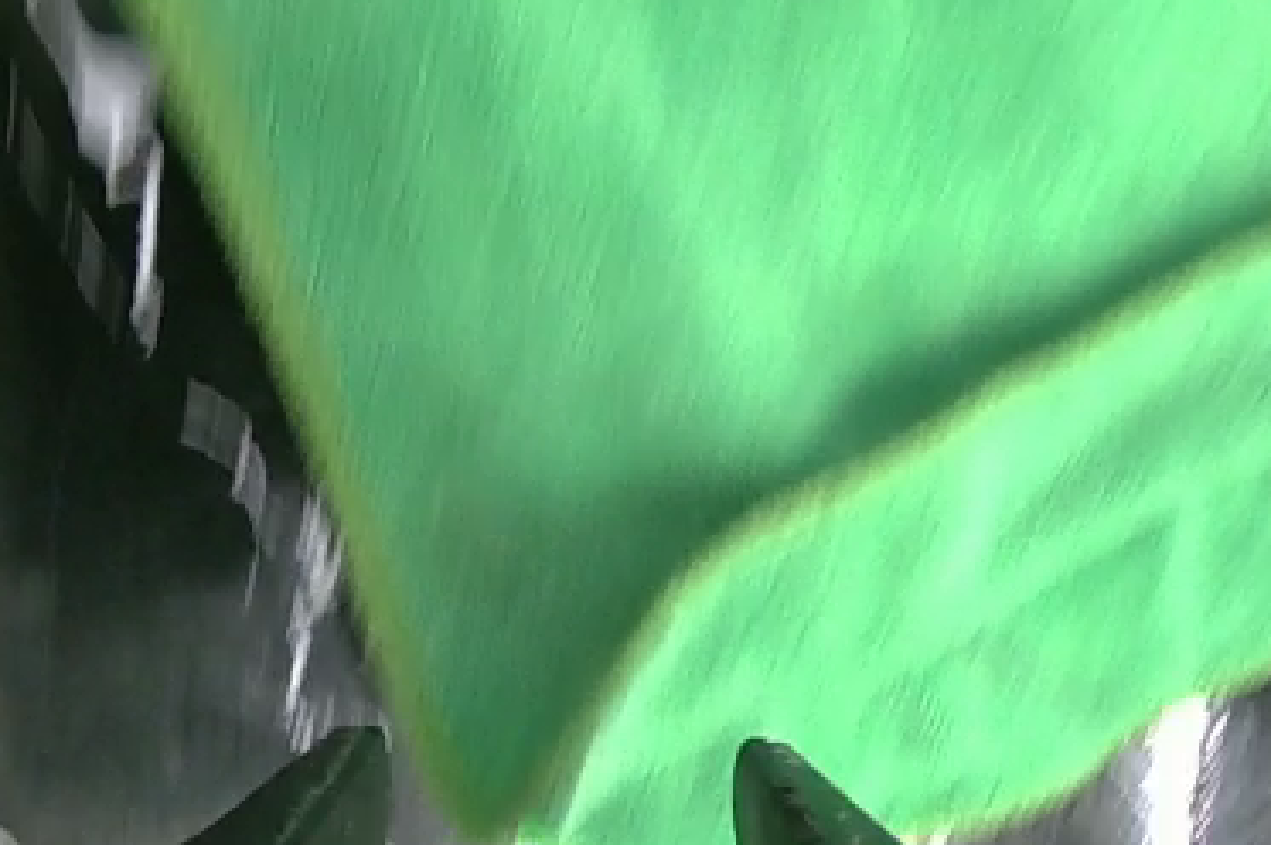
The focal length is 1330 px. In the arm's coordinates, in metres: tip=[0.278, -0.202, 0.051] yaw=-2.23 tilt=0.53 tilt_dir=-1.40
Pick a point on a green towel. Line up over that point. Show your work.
Green towel: pixel (918, 274)
Spot straight below the gripper: (464, 626)
Error right in the image ≈ 0.063 m
Error up in the image ≈ 0.043 m
Image right, in the arm's axes = (cos(yaw), sin(yaw)) = (cos(-2.23), sin(-2.23)) = (-0.612, -0.790)
Image up, in the arm's axes = (-sin(yaw), cos(yaw)) = (0.790, -0.612)
Move = error right × image right + error up × image up = 0.063 × (-0.612, -0.790) + 0.043 × (0.790, -0.612) = (-0.005, -0.076) m
Target = tip + move = (0.278, -0.202) + (-0.005, -0.076) = (0.273, -0.278) m
Distance to move = √((-0.005)² + (-0.076)²) = 0.076 m
Lined up before moving (within 0.02 m)? 0.076 ≥ 0.02, so no
